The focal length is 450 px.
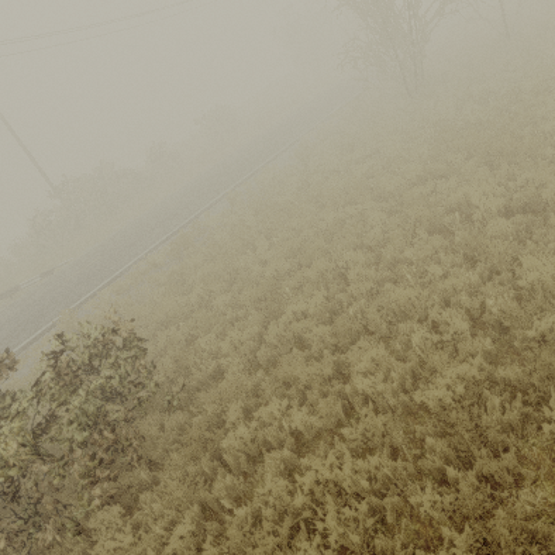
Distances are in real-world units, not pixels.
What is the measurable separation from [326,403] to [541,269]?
3472 mm

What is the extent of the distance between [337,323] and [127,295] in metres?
9.60

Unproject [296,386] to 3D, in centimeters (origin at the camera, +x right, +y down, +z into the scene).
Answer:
(29, 162, 694)

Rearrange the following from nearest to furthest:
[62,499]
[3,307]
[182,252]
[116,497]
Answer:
[116,497] < [62,499] < [182,252] < [3,307]

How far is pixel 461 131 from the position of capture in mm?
12252

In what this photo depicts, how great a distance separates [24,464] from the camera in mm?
6509

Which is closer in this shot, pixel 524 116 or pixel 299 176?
pixel 524 116

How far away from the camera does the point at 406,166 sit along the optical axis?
39.7 feet

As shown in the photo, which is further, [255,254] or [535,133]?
[255,254]

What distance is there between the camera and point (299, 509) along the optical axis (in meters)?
5.41

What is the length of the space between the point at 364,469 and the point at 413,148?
1076 centimetres

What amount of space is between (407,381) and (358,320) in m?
1.57

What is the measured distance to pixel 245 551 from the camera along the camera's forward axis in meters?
5.36

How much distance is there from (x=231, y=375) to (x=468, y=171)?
713 centimetres

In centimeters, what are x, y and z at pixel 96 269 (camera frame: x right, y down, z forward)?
(-739, -39, 1863)

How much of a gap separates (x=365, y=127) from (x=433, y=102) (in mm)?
2931

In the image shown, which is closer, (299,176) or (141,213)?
(299,176)

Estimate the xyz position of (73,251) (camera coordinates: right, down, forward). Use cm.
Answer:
(-1136, -155, 2540)

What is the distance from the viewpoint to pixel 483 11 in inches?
1216

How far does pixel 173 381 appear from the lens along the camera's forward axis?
29.2 ft

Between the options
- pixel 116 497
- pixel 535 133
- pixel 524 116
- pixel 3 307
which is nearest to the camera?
pixel 116 497

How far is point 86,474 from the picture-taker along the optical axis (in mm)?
7248

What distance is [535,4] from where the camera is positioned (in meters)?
23.8
